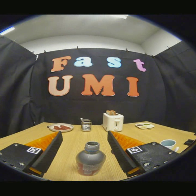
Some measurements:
How far is the surface at <137, 156> from where the picture was taken? Tell me briefly.

Maybe 0.060 meters.

Less than 0.4 meters between the lens and the surface at <49, 91>? Return a boolean.

False

Please tell me the depth of the surface at <52, 102> as seen from the camera. Tell me briefly.

0.790 meters or so.

What depth would a depth sensor at the camera report for the surface at <58, 123>? Tell me briefly.

Somewhere near 0.783 meters.

